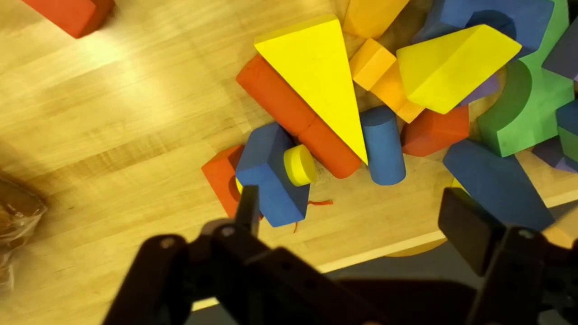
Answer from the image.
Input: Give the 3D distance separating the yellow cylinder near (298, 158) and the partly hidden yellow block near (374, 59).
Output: 11.1 centimetres
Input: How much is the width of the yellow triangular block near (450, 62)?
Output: 4.9 centimetres
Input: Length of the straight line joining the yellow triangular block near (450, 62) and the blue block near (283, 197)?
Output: 17.7 centimetres
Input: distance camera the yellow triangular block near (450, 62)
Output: 24.5 centimetres
